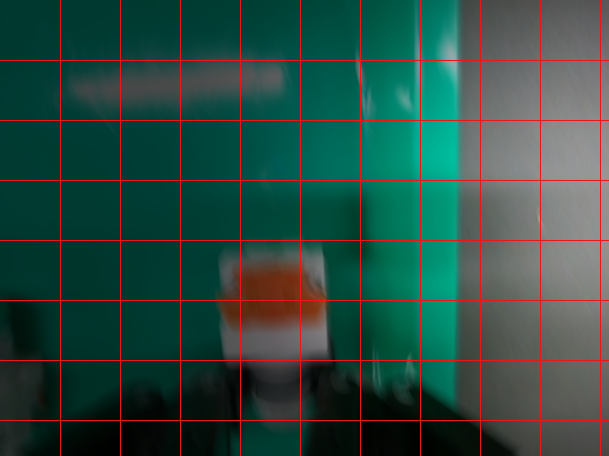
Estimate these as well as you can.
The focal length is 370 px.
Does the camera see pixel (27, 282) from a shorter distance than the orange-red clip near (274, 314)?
No.

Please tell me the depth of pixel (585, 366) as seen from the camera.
6 in.

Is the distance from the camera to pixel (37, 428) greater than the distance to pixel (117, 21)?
Yes.

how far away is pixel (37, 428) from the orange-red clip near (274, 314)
5 in.

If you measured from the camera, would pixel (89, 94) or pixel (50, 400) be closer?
Pixel (89, 94).

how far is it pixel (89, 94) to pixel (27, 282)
3 in.

